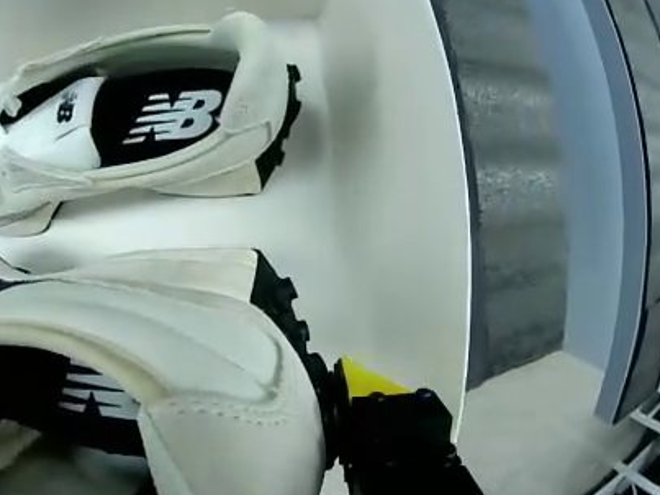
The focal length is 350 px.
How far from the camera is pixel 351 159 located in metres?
0.20

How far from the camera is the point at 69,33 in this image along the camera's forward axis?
0.15 meters

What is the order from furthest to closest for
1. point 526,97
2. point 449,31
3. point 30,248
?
point 526,97 > point 449,31 > point 30,248

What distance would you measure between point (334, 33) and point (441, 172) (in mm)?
138

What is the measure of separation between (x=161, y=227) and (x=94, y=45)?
128 millimetres

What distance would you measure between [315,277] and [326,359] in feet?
0.21

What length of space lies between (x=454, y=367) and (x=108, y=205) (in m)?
0.23

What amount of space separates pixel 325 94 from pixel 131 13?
0.482 ft

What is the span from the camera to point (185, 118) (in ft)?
0.56

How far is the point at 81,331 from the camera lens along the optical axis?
0.203 ft

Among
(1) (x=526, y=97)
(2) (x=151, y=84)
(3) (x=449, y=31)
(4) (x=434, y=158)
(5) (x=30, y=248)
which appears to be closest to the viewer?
(4) (x=434, y=158)

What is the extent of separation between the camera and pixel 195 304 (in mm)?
83

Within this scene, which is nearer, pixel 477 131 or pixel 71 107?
pixel 71 107

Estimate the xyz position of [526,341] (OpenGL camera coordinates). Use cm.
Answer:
(19.5, -9.5, -29.5)

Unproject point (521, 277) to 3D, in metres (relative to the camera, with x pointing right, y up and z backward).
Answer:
(0.177, -0.030, -0.285)

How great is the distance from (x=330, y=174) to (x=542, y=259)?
0.731 ft

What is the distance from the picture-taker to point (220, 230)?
0.22 meters

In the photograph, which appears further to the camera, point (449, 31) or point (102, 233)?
point (449, 31)

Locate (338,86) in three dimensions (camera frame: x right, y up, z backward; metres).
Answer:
(0.006, 0.101, -0.202)

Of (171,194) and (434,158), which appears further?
(171,194)

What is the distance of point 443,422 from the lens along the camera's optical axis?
0.08 meters

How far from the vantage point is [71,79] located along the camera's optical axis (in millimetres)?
126

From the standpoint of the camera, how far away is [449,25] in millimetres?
244
